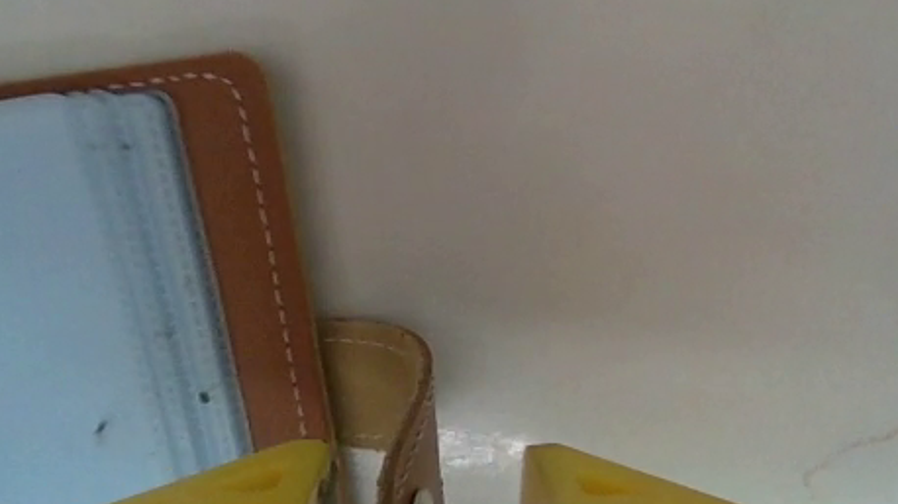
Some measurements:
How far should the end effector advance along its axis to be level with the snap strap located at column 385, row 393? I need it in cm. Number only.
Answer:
2.4
